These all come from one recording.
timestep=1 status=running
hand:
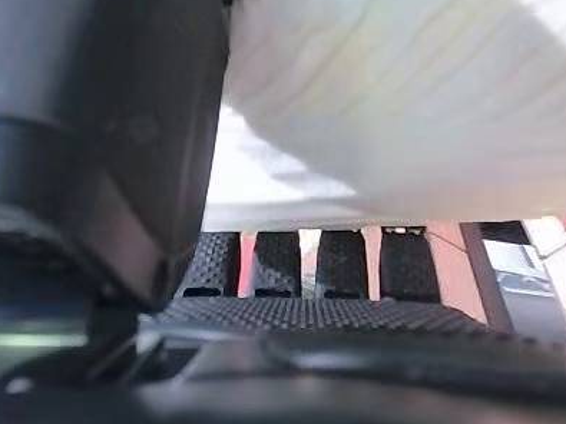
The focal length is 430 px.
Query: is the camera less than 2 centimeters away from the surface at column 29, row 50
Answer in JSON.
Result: {"value": false}
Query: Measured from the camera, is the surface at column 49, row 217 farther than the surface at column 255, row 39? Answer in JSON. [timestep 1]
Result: {"value": false}
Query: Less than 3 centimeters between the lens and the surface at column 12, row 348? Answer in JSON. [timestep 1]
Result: {"value": false}
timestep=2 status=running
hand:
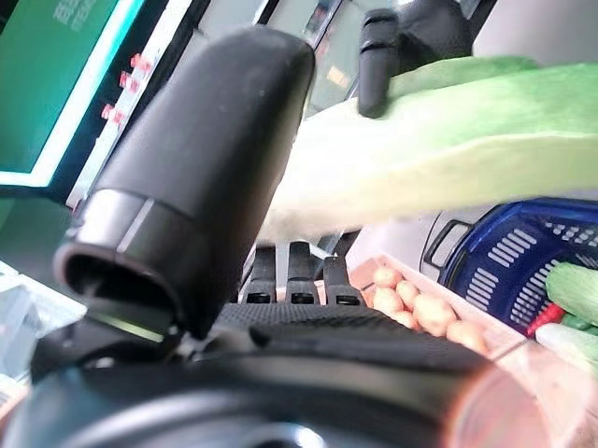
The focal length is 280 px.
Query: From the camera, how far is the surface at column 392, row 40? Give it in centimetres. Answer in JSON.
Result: {"value_cm": 16.6}
